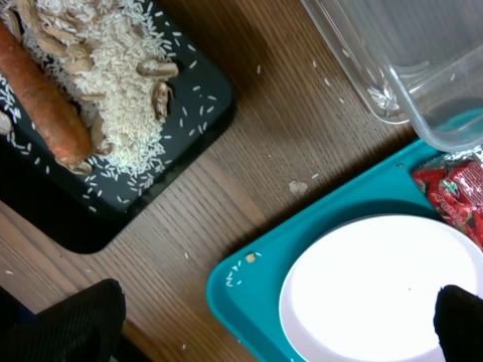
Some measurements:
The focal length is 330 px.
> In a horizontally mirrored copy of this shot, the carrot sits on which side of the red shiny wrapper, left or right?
Right
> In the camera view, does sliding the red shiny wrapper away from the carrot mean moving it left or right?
Right
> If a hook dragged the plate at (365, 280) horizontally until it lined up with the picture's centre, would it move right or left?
Left
